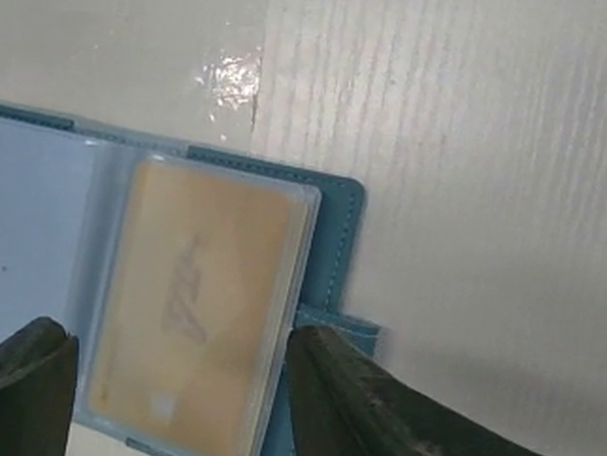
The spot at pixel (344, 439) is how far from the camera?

Depth: 10.1 centimeters.

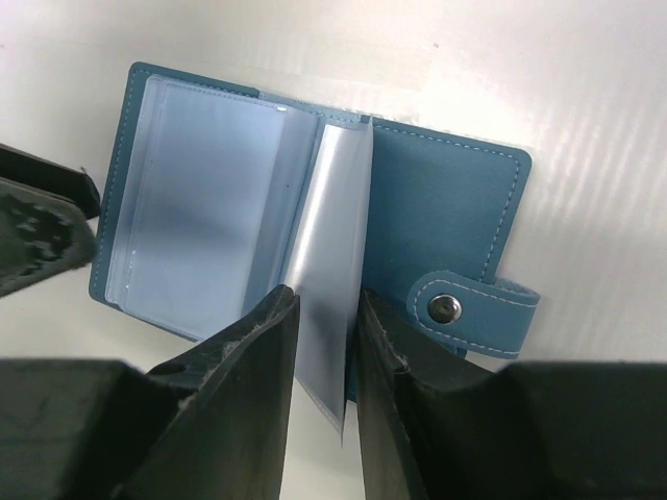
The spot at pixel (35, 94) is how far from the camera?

Depth: 19.3 centimeters.

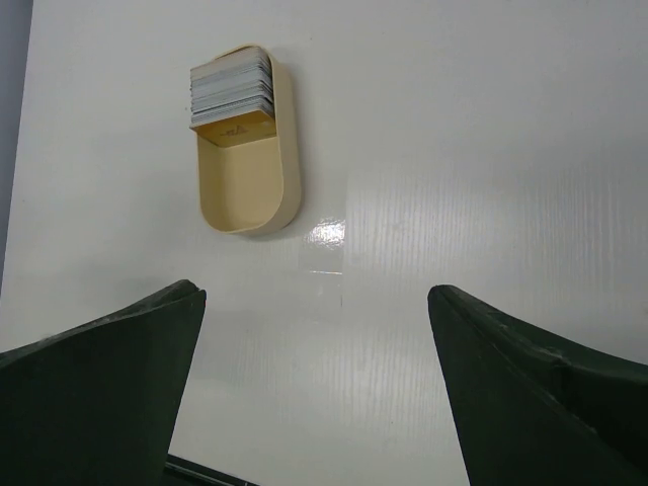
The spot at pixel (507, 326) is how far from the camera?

Depth: 9.5 centimeters.

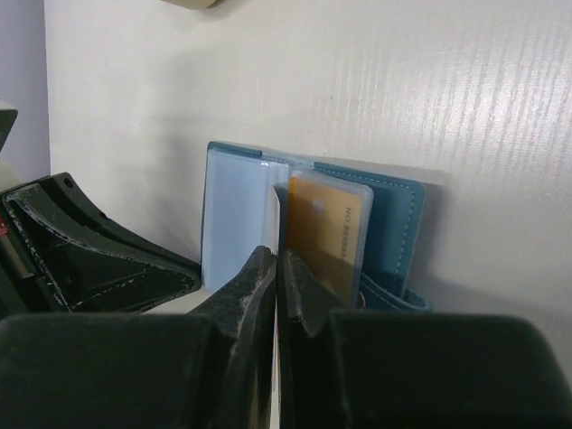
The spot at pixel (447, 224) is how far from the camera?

Depth: 13.6 centimeters.

